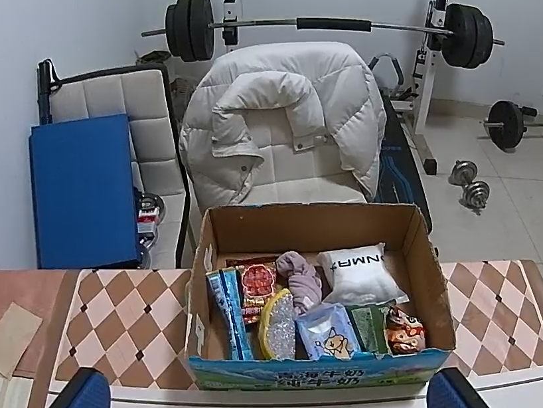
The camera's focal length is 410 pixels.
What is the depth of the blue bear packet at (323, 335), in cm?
56.8
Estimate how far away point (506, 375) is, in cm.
54.4
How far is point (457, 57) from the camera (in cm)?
163.2
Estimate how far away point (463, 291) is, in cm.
64.7
